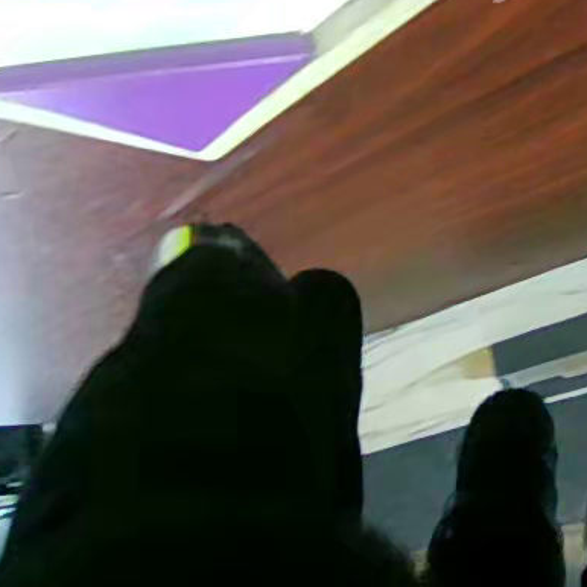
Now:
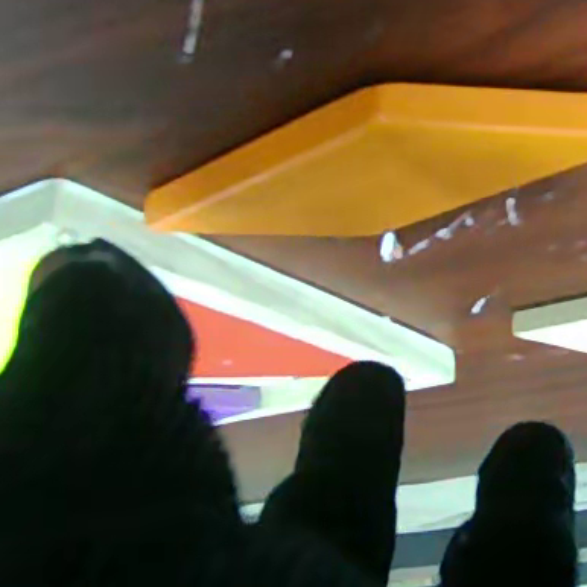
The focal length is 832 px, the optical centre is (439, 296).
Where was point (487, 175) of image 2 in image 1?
out of view
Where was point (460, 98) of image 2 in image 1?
out of view
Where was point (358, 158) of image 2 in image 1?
out of view
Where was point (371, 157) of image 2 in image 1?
out of view
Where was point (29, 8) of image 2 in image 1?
out of view
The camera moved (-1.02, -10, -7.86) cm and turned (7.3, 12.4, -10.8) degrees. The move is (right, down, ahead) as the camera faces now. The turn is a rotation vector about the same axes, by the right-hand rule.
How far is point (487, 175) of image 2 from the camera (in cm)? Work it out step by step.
Match in image 1: out of view, so can't triangulate
Depth ≈ 15.6 cm
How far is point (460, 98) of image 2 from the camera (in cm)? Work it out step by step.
Match in image 1: out of view, so can't triangulate
Depth ≈ 13.9 cm
